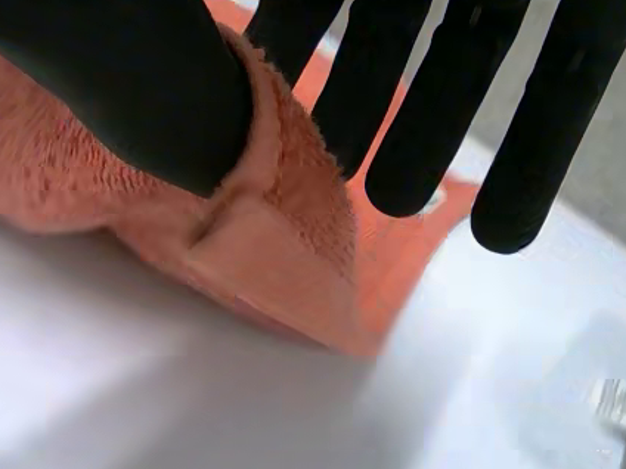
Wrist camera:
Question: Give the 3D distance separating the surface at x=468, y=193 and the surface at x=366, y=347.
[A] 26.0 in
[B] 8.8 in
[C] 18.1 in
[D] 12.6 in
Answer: B

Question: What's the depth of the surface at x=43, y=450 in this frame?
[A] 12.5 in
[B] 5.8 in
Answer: B

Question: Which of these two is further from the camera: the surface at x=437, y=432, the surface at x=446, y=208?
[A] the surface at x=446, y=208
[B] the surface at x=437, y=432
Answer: A

